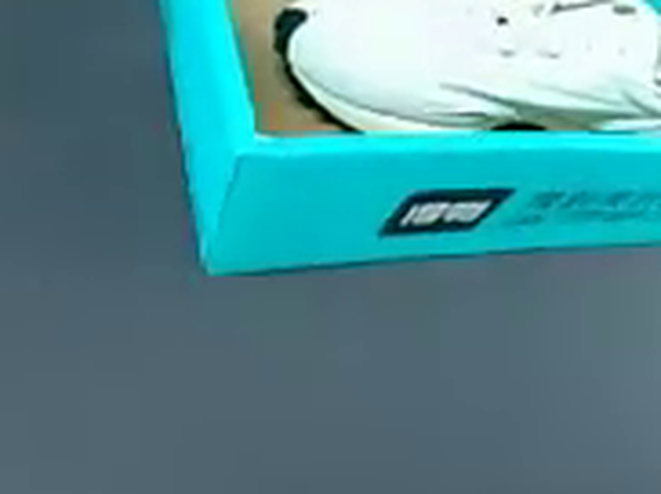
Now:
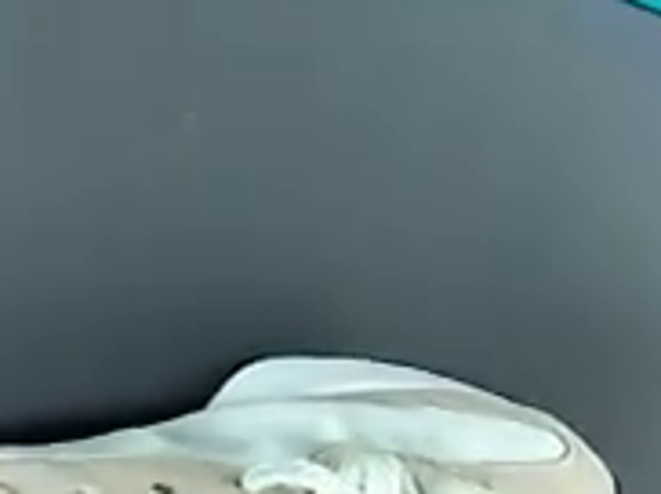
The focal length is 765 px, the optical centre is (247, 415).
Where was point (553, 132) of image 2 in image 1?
[193, 423]
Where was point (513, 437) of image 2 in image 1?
out of view
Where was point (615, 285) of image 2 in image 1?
out of view
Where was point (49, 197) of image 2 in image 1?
out of view
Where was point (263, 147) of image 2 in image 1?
out of view
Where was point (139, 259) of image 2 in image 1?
out of view
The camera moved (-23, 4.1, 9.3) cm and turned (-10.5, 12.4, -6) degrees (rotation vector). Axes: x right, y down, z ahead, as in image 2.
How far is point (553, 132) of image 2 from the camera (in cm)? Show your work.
In image 1: (193, 423)
Lens distortion: too large to triangulate
Depth by eye ≈ 27.6 cm
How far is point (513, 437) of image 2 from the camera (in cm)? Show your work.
In image 1: out of view, so can't triangulate
Depth by eye ≈ 20.2 cm
